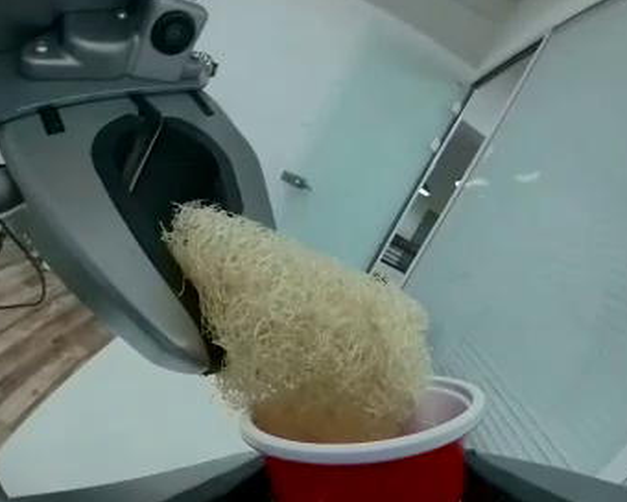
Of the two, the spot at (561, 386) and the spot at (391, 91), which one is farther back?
The spot at (391, 91)
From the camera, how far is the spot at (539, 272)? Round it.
49 centimetres
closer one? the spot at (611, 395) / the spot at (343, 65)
The spot at (611, 395)
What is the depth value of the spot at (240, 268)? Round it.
7 centimetres
